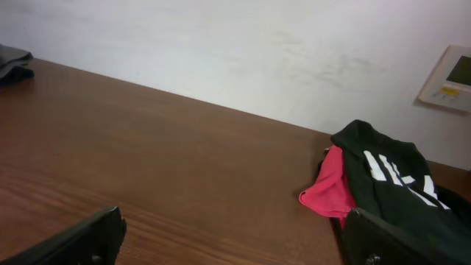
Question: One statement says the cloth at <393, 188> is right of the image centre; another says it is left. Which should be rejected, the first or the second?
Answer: the second

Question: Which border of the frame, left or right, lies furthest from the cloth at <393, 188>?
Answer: left

